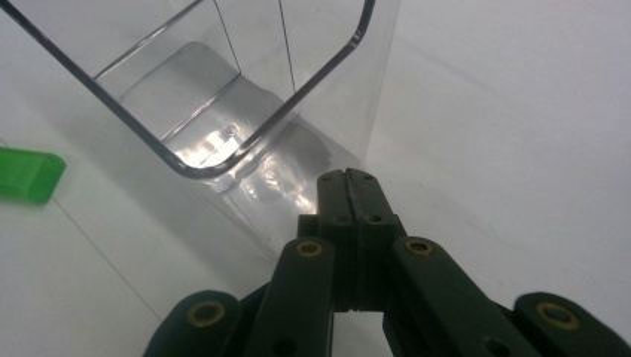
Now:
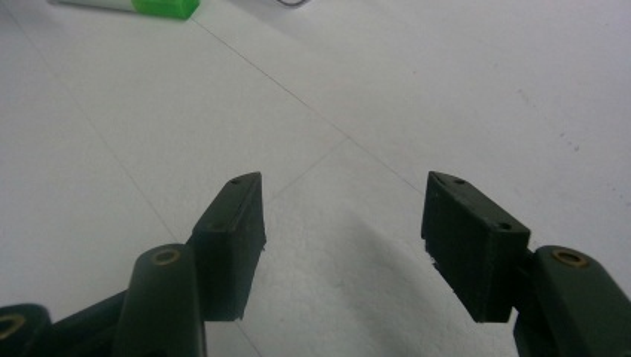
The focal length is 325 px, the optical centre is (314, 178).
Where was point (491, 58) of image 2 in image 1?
[495, 261]
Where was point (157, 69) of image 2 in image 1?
out of view
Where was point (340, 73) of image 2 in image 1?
hidden
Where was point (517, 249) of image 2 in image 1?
on the gripper
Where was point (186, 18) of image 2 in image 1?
[44, 202]
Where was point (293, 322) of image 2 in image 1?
out of view
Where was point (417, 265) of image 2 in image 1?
out of view
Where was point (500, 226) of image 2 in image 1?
on the gripper
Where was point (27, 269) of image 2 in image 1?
out of view
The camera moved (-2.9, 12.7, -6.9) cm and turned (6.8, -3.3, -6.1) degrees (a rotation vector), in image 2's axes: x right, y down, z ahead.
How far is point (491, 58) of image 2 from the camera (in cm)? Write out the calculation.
Same point in image 1: (495, 261)
Lens distortion: small
With the camera's turn undone = (495, 261) rotated by (-6.8, 3.3, 6.1) degrees = (516, 329)
Disparity in y = 329 - 58 = 271 px
Pixels from centre = 329 - 178 = 151 px
Depth = (focal length * move down - pixels from centre * move ahead) / disparity = (325 * 12.7 - 151 * (-6.9)) / 271 = (4127.5 - (-1041.9)) / 271 = 5169.4 / 271 = 19.1 cm
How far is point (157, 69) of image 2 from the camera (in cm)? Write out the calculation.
Same point in image 1: out of view, so can't triangulate
Depth by eye ≈ 20.0 cm
